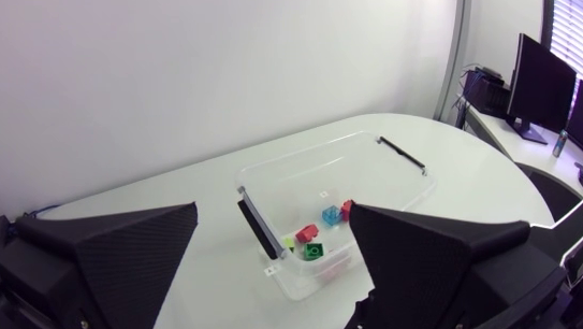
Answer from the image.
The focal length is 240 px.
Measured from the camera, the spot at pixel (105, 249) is 44 mm away.
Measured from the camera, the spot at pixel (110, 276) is 45 mm away.
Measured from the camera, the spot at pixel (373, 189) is 477 mm away.
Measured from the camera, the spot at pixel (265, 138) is 748 mm away.
